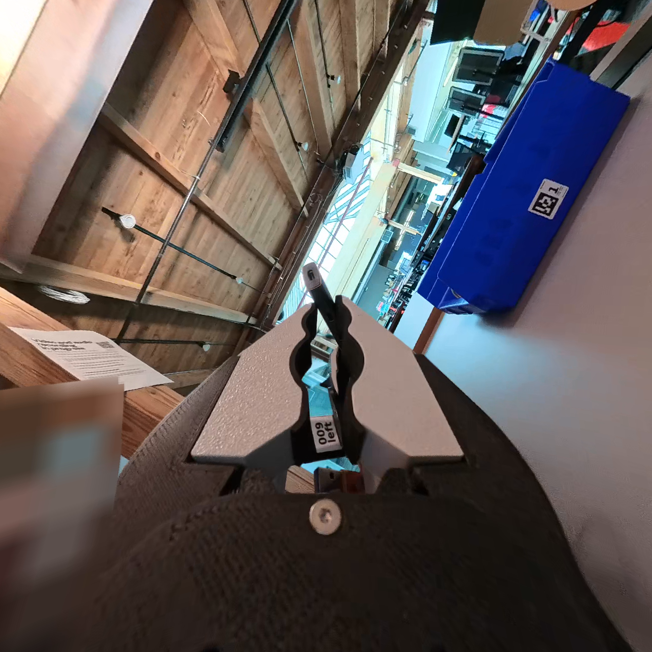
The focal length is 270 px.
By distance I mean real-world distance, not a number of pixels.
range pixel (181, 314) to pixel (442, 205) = 4.45 m
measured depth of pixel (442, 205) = 4.50 m
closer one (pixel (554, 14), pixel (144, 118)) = pixel (554, 14)
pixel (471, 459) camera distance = 0.06 m
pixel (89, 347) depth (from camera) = 1.00 m
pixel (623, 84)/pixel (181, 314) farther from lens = pixel (181, 314)
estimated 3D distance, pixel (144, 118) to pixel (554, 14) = 2.98 m
